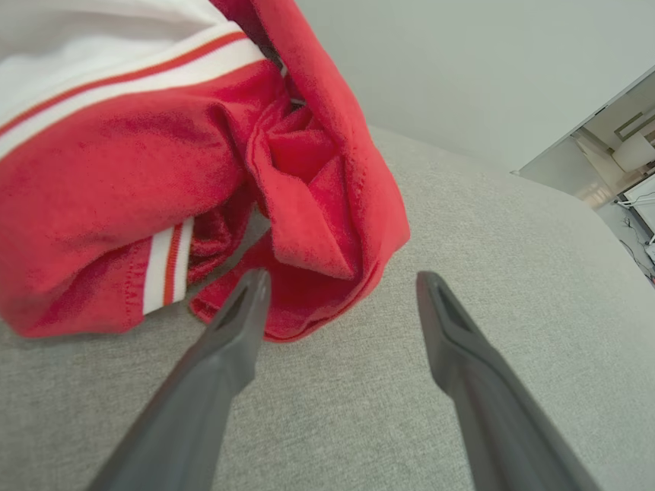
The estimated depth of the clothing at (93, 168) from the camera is eleven centimetres.
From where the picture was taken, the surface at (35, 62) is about twelve centimetres away.
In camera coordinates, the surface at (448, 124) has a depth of eighty-two centimetres.
